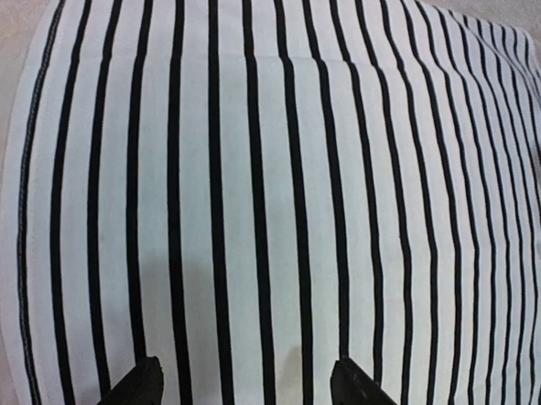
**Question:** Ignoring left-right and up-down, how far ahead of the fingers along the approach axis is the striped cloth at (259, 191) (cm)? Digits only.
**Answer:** 6.8

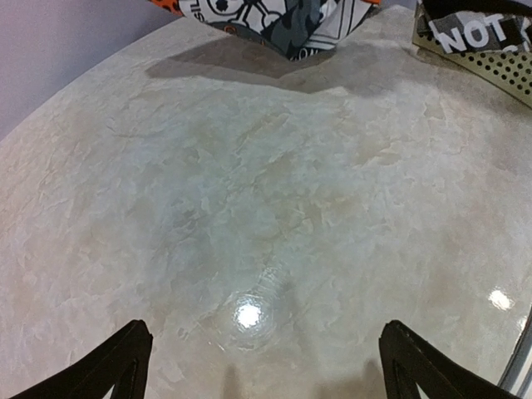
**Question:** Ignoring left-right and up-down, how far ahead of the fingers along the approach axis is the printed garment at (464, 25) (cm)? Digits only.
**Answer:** 27.0

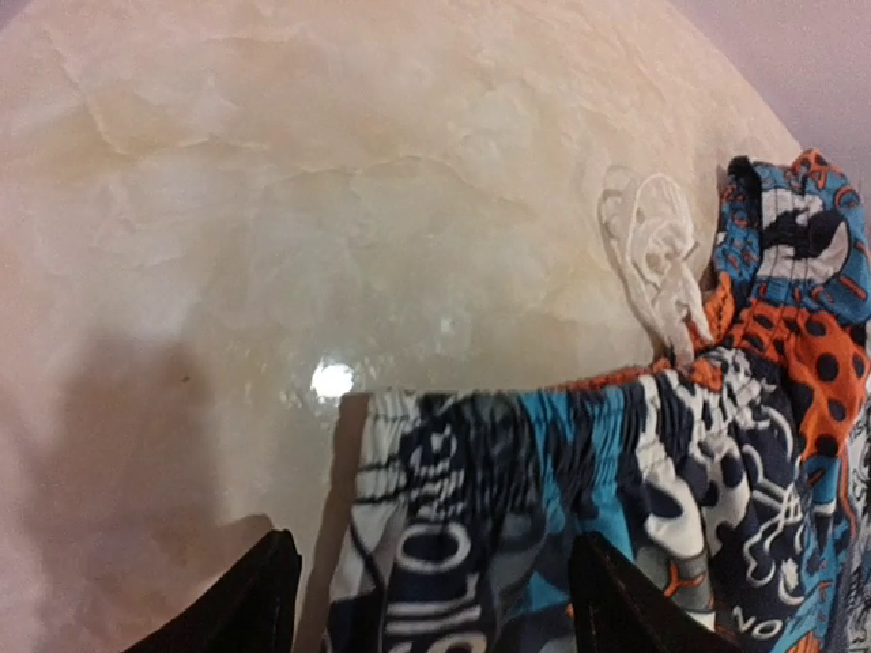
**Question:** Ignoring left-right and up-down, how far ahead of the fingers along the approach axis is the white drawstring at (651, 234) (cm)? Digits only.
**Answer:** 11.9

